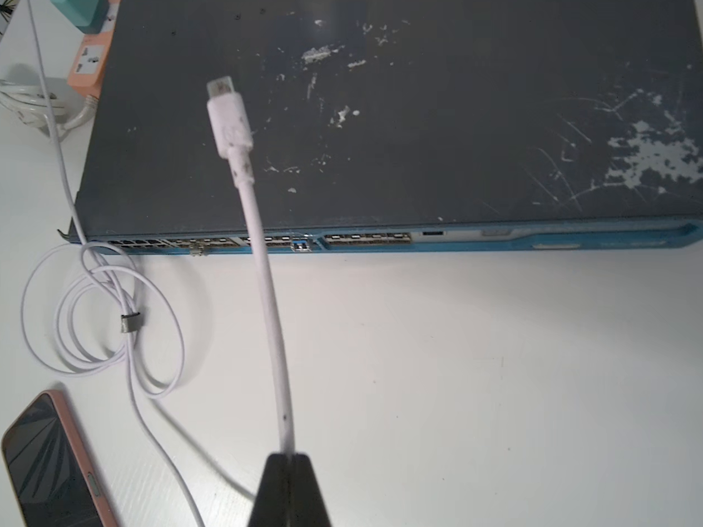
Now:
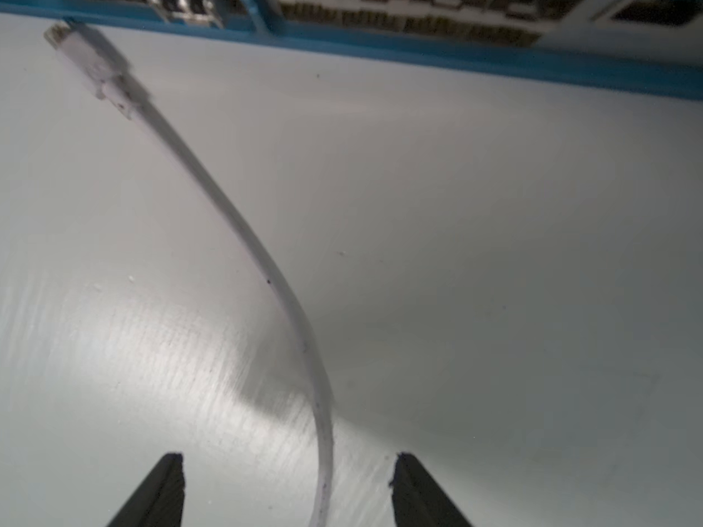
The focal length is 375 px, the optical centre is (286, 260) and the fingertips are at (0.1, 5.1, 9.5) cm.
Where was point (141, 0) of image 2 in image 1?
[284, 245]
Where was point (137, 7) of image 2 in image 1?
[284, 247]
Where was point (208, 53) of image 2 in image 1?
[307, 257]
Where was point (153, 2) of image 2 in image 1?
[290, 246]
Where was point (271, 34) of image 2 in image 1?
[327, 249]
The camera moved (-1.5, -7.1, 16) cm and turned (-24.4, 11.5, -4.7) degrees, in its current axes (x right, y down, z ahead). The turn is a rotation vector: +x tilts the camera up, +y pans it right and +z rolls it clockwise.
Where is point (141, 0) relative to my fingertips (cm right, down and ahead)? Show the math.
Same point in image 1: (284, 245)
Lens distortion: small
Without the rotation = (284, 245) rotated by (24.4, -11.5, 4.7) degrees = (210, 65)
Parallax in x = 210 - 141 = 69 px
Pixels from centre = 210 - 286 = -76 px
Depth = (focal length * move right - pixels from centre * move ahead) / parallax = (375 * (-1.5) - (-76) * 16) / 69 = (-562.5 - (-1216)) / 69 = 653.5 / 69 = 9.5 cm
Right of the camera ~ -3.7 cm
Down from the camera ~ -6.2 cm
From the fingertips = (right, down, depth) - fingertips = (-3.7, -6.2, 9.5) - (0.1, 5.1, 9.5) = (-3.8, -11.3, 0.0) cm
Between the fingers? no
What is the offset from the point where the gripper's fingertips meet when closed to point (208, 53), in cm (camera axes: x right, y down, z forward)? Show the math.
Same point in image 1: (307, 257)
Lens distortion: small, but non-square pixels can throw off triangulation
Estimated depth ~ 10.8 cm
Right of the camera ~ -2.2 cm
Down from the camera ~ -5.6 cm
From the fingertips = (right, down, depth) - fingertips = (-2.2, -5.6, 10.8) - (0.1, 5.1, 9.5) = (-2.3, -10.7, 1.3) cm
Between the fingers? no
